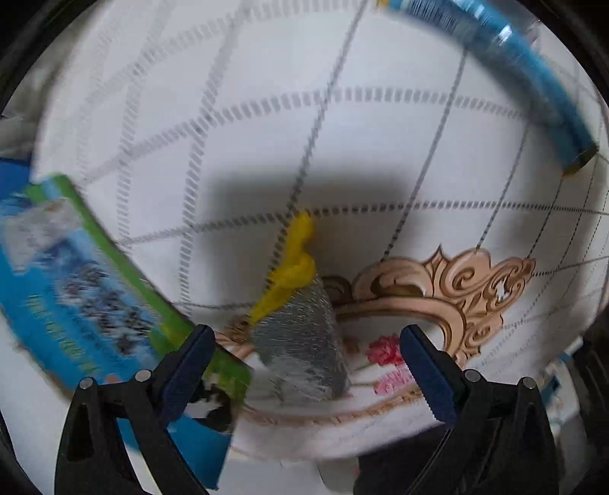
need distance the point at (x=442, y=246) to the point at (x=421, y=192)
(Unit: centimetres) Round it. 3 centimetres
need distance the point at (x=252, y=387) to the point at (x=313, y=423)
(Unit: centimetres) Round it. 9 centimetres
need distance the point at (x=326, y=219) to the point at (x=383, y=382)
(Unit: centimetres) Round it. 14 centimetres
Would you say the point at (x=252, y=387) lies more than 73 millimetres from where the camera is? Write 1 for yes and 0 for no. 1
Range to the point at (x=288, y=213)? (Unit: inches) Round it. 4 inches
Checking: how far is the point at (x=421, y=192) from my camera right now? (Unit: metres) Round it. 0.09 metres
